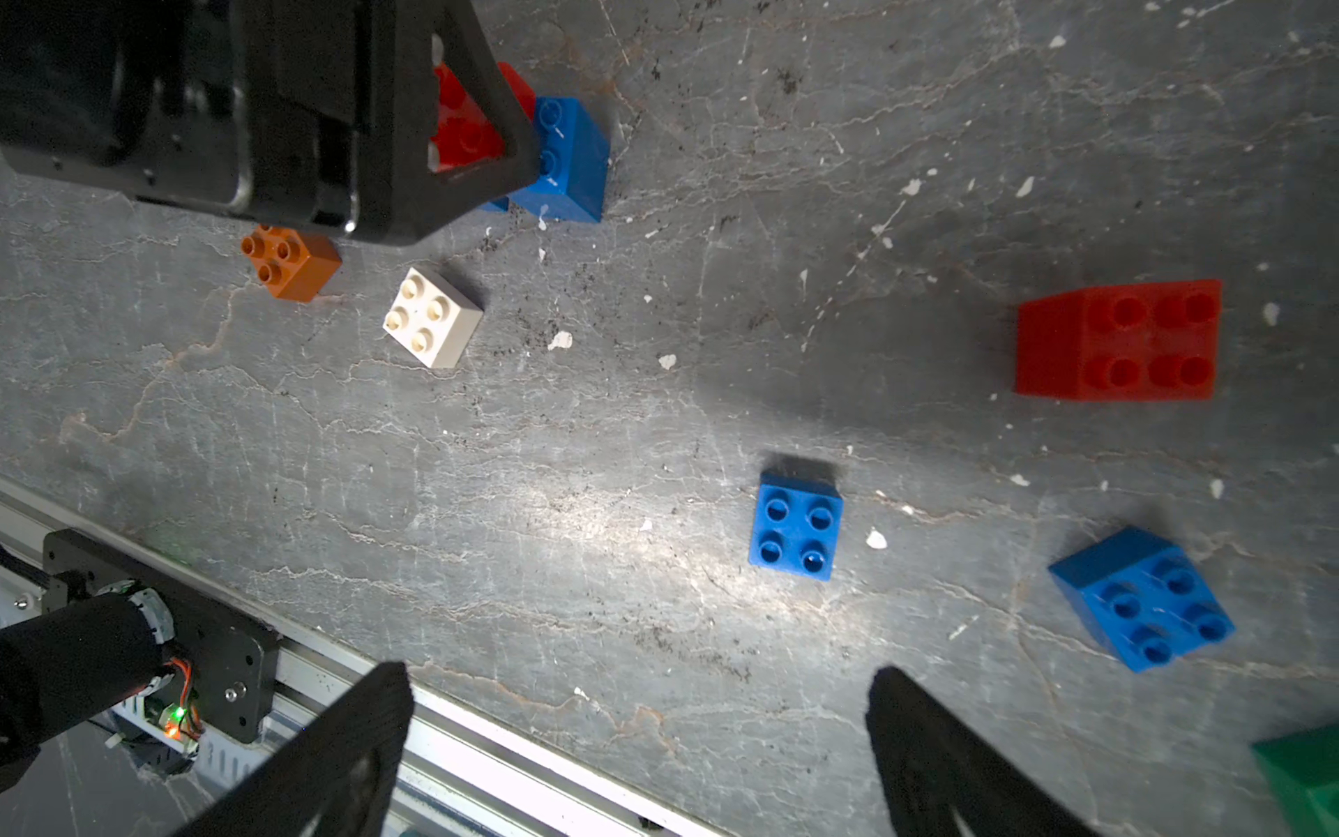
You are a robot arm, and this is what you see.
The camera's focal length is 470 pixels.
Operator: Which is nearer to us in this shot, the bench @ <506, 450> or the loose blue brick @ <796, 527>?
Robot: The loose blue brick
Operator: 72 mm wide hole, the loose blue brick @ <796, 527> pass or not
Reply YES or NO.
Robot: YES
